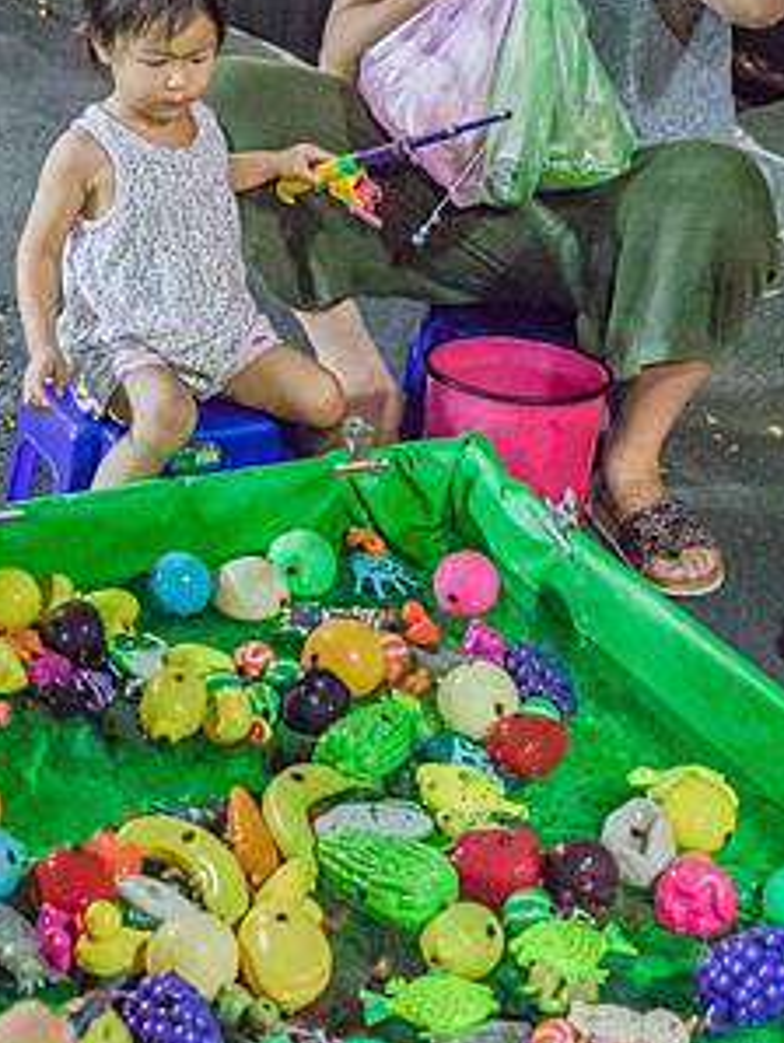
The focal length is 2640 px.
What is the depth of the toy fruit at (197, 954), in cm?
309.2
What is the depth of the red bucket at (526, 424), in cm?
434.0
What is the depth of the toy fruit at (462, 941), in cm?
318.0
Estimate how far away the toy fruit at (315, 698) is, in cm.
360.2
